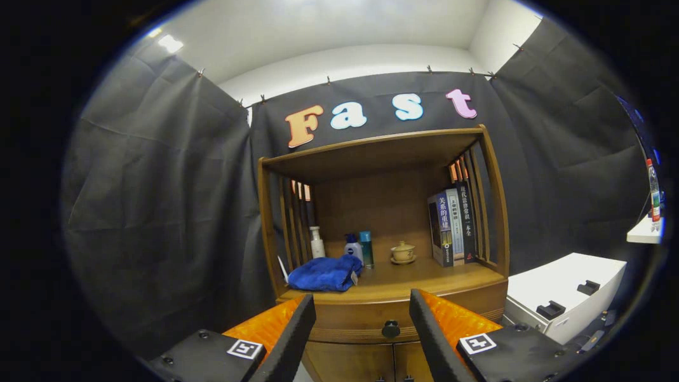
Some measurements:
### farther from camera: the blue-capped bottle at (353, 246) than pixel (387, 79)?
no

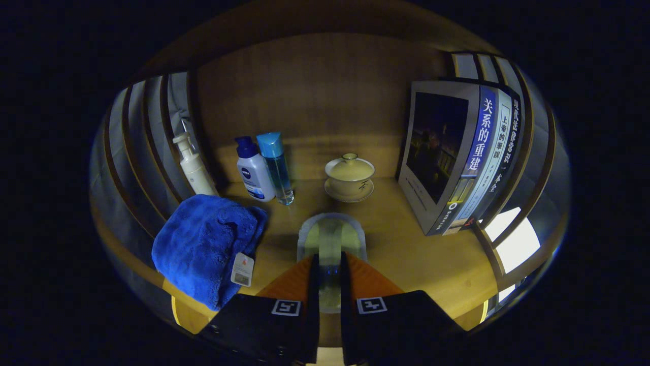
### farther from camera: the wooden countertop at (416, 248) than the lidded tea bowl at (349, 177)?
no

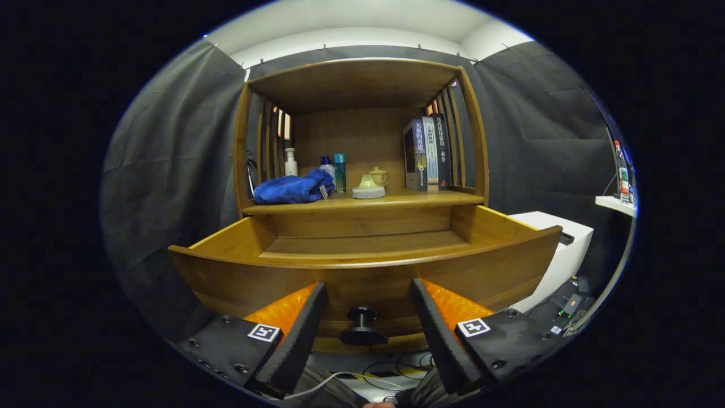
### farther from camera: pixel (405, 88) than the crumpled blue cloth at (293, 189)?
yes

